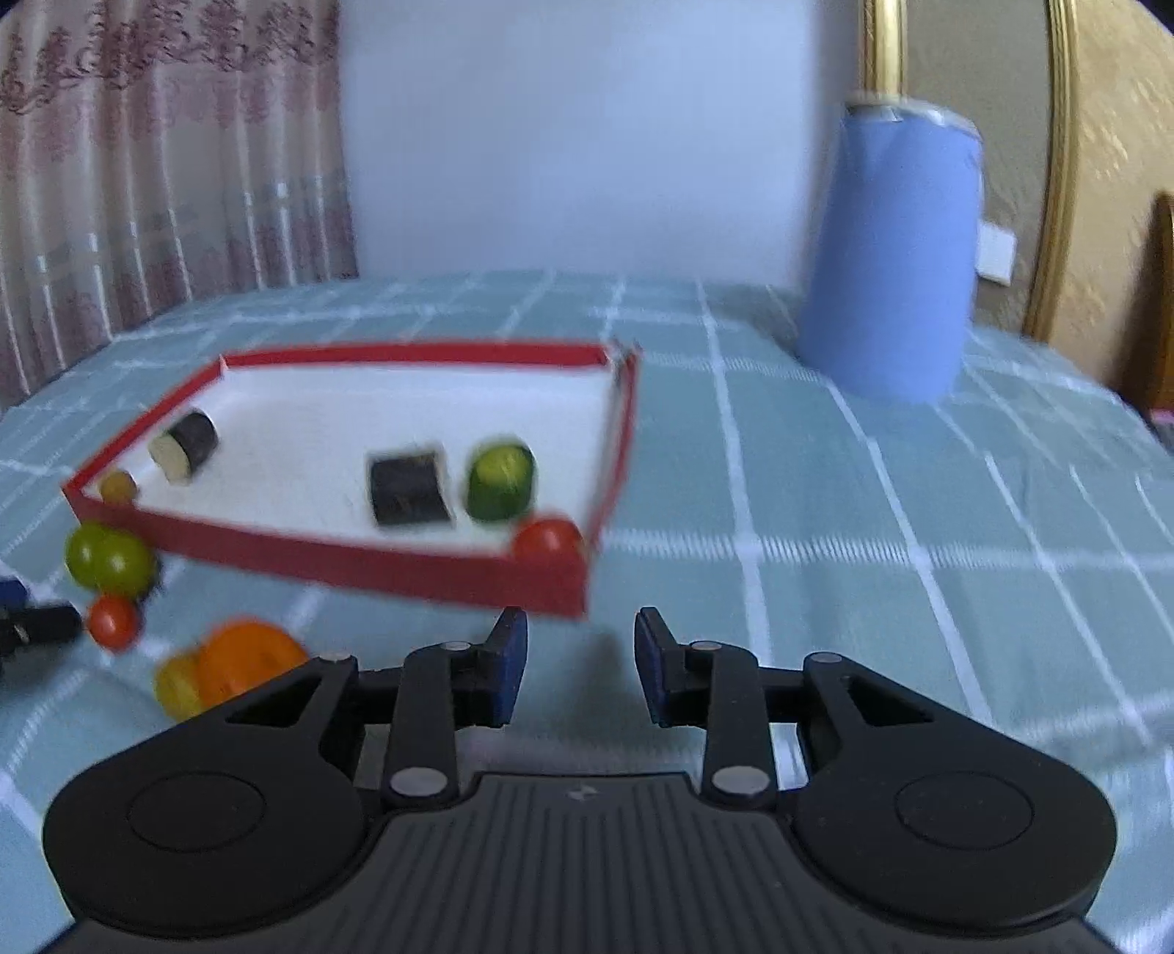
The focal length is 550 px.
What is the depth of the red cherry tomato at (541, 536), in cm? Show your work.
Physical size ≈ 2.6 cm
Edge pixels: (513, 538), (580, 534)
Size in the image = sqrt((580 - 513)^2 + (538 - 534)^2) = 67 px
Depth = focal length * physical size / size in the image = 550 * 2.6 / 67 = 21.3 cm
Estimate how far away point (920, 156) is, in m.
0.27
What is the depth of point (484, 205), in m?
1.09
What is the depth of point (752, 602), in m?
0.21
